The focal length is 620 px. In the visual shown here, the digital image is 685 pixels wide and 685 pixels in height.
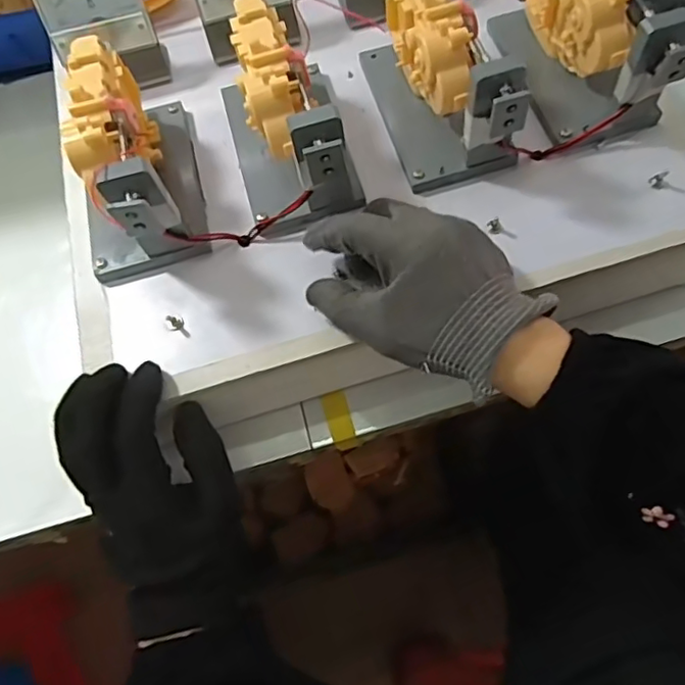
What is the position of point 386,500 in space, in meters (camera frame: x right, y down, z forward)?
(0.074, 0.256, 1.046)

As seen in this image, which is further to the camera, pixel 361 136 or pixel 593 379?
pixel 361 136

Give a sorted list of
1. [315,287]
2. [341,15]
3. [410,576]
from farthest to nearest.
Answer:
[410,576] → [341,15] → [315,287]

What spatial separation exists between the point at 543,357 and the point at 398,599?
34.25 inches

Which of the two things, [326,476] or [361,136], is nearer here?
[361,136]

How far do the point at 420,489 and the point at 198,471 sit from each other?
77.3 cm

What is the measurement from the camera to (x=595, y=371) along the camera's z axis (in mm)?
283

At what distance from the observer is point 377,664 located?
3.478 ft

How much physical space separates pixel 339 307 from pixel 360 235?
3.9 cm

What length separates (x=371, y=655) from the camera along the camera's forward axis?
41.94 inches

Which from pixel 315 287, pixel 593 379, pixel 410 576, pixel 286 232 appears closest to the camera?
pixel 593 379

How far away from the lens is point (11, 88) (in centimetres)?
55.2

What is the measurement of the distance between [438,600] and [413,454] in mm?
232

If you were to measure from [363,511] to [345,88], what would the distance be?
79.5 cm

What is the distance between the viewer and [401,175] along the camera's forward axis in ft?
1.251

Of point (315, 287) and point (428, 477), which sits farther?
point (428, 477)

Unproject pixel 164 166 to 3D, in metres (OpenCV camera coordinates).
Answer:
(-0.114, -0.113, 0.394)

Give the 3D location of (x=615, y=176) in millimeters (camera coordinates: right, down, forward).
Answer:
(169, -103, 370)

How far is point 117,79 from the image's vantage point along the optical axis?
0.346 m

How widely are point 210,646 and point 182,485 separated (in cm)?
8.4

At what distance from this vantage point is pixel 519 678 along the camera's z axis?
528 millimetres

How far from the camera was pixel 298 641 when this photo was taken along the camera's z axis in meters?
1.074

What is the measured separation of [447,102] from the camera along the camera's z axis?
33.7cm
